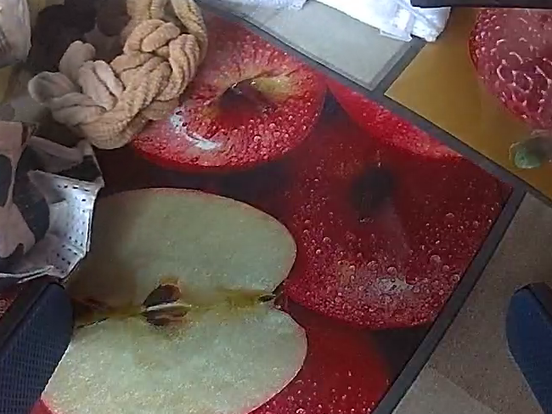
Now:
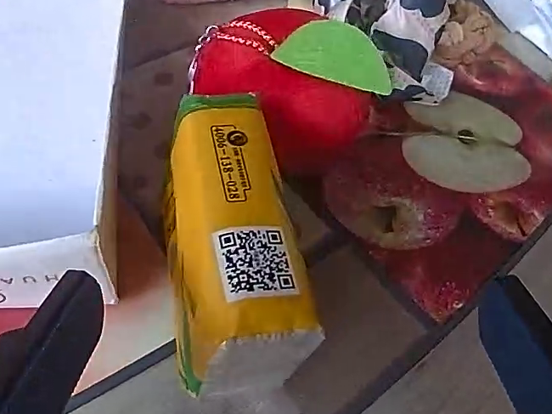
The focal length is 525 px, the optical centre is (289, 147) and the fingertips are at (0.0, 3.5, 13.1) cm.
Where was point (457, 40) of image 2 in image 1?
[107, 98]
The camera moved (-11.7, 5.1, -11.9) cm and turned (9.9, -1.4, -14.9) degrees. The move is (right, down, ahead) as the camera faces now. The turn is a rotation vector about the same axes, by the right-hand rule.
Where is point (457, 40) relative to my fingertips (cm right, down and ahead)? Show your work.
Same point in image 1: (107, 98)
Lens distortion: small
Without the rotation = (107, 98) rotated by (-9.9, 1.4, 14.9) degrees = (129, 145)
Shift in x = 129 − 457 = -328 px
Pixels from centre = 129 − 289 = -160 px
Depth = (focal length × move right − pixels from centre × move ahead) ÷ shift = (525 × (-11.7) − (-160) × (-11.9)) ÷ (-328) = (-6142.5 − 1904) ÷ (-328) = -8046.5 ÷ (-328) = 24.5 cm
Right of the camera ≈ 8.2 cm
Down from the camera ≈ -5.3 cm
From the fingertips = (right, down, depth) − fingertips = (8.2, -5.3, 24.5) − (0.0, 3.5, 13.1) = (8.2, -8.8, 11.4) cm
Between the fingers? no
